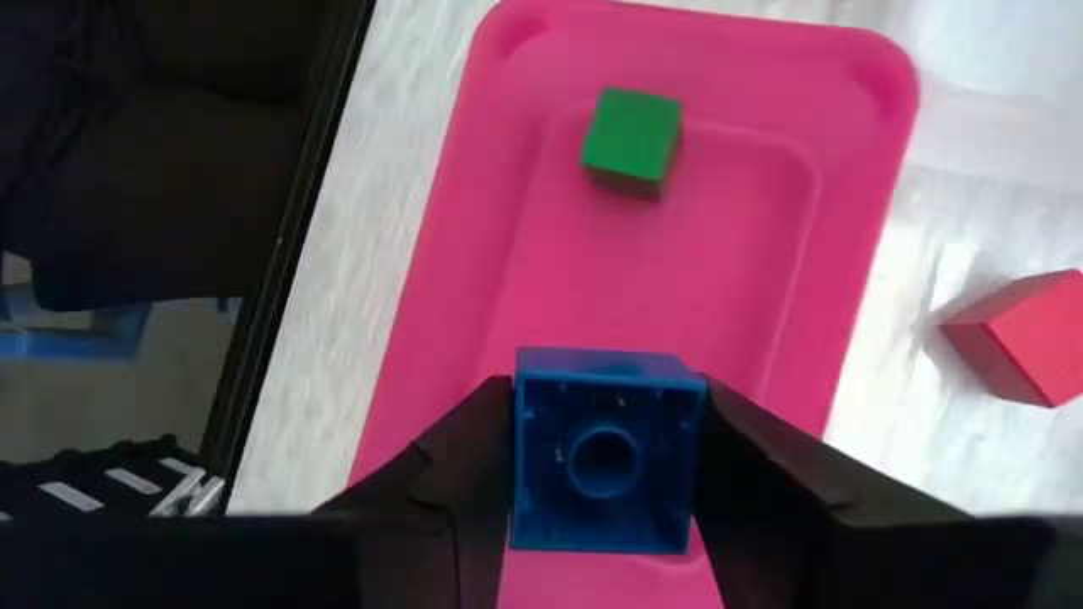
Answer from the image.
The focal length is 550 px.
Planning a pinch grasp: is the small green block located at <630, 146> narrower than the 2 cm finger gap? -> nope
Give an estimate of the distance between the small green block located at <630, 146> and the red square block located at <1012, 335>. (Unit: centimetres) -> 13.3
